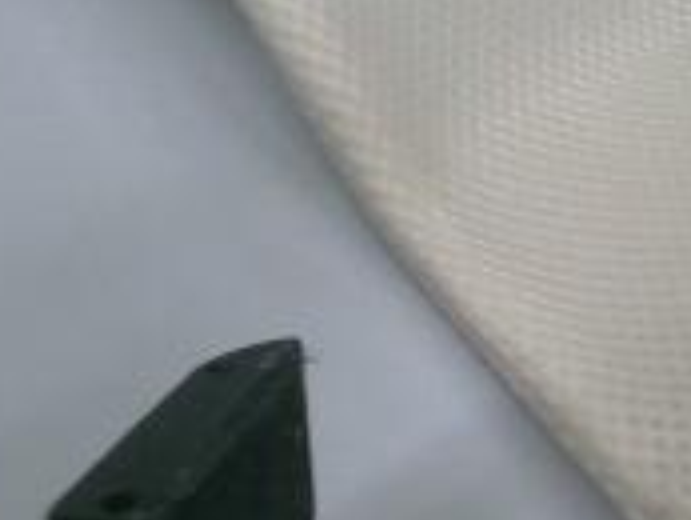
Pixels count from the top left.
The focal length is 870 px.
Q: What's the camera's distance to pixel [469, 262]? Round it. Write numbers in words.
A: Seventeen centimetres
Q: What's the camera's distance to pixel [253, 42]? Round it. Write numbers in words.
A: Twenty-one centimetres
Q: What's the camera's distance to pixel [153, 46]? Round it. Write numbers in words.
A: Twenty-one centimetres
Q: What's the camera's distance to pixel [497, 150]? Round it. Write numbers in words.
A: Nineteen centimetres
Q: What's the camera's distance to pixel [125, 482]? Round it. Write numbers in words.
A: Seven centimetres
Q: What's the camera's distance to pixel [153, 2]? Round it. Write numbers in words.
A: Twenty-one centimetres
